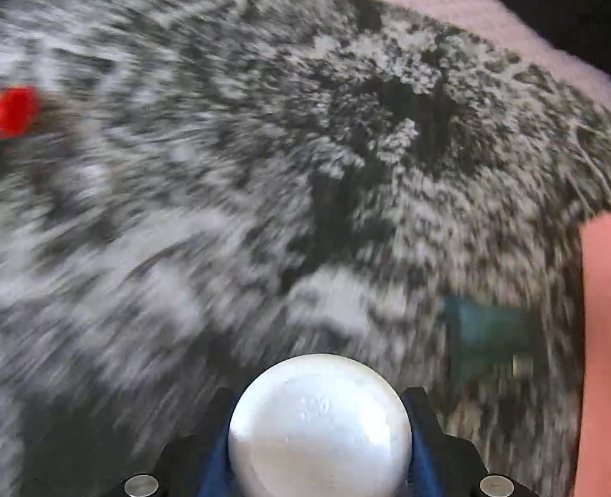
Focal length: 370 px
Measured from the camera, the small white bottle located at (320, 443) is 9.2 centimetres away.
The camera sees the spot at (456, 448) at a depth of 8.3 centimetres.
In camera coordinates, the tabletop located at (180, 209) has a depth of 23.5 centimetres.
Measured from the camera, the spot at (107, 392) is 17.9 centimetres away.
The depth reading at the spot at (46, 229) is 20.3 centimetres.
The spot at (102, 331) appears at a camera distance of 19.1 centimetres.
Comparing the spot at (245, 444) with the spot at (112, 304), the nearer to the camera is the spot at (245, 444).
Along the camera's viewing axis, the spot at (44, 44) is 25.8 centimetres out.
